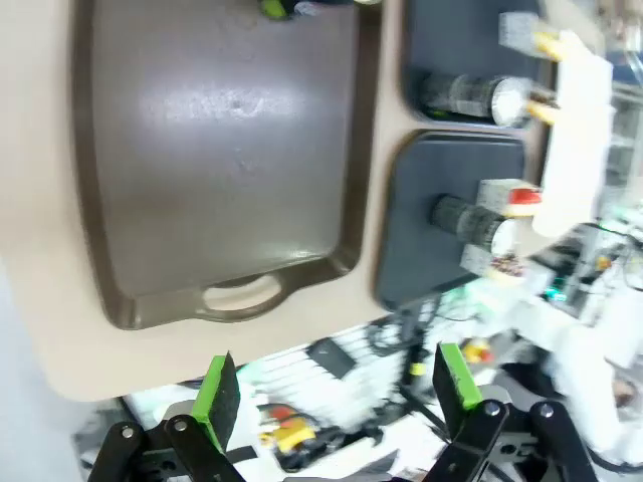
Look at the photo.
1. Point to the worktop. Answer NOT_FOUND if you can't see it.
(40, 201)
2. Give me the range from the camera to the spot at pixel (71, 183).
253 mm.
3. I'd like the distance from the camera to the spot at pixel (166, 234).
317 mm.
